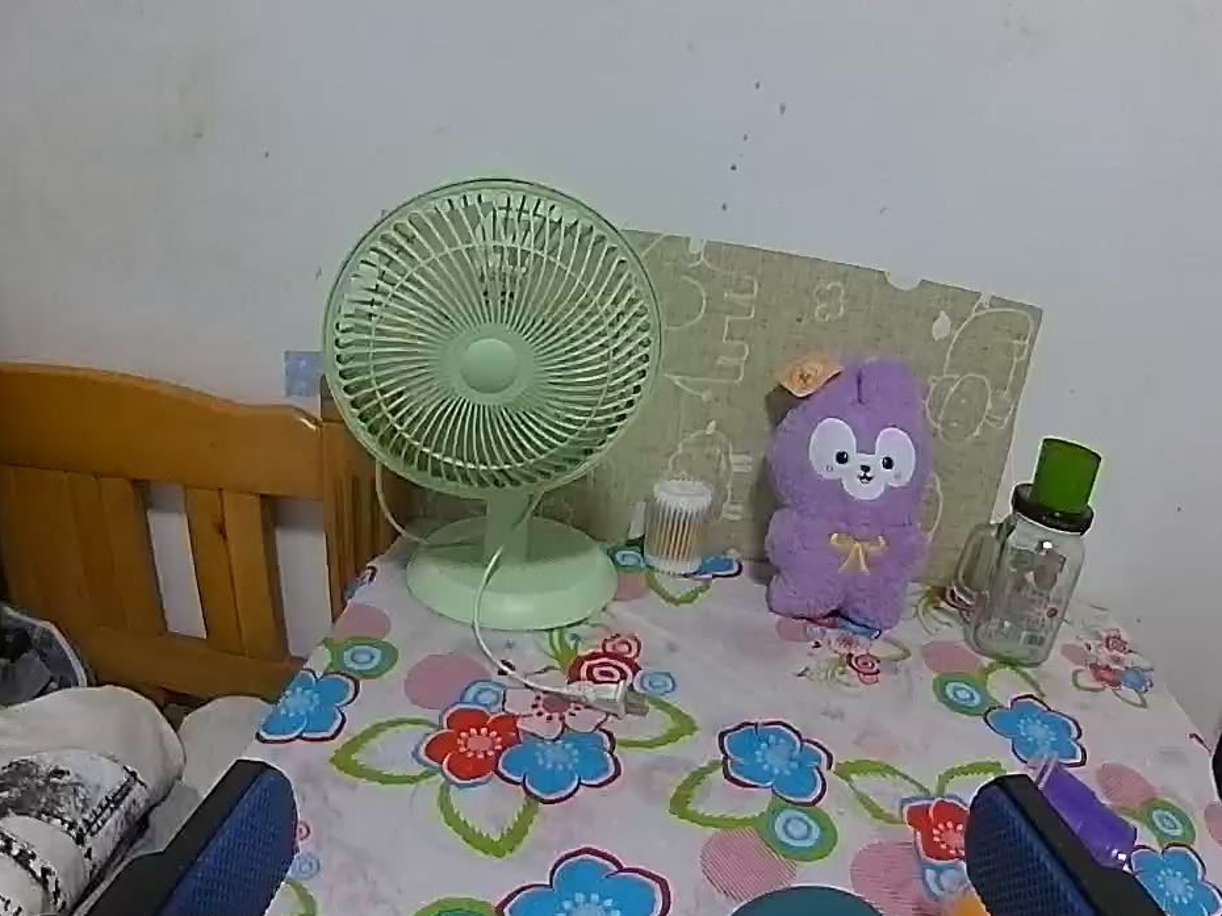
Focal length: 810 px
**Question:** Wedging a spacer between the green desk fan and the purple plush toy, should it be placed just left or right of the green desk fan in the image?
**Answer:** right

**Question:** Held up as a printed transparency and seen from its printed side, which side of the green lid would the green desk fan be on, left or right?
**Answer:** left

**Question:** If this camera image were flipped horizontally twice, which side of the purple plush toy would the green lid be on: right or left?
**Answer:** right

**Question:** Plotting raw top-origin pixel (x, y) centers on a standard y-up chart, which point sits nearer the chart's top, the green lid or the green desk fan?
**Answer:** the green lid

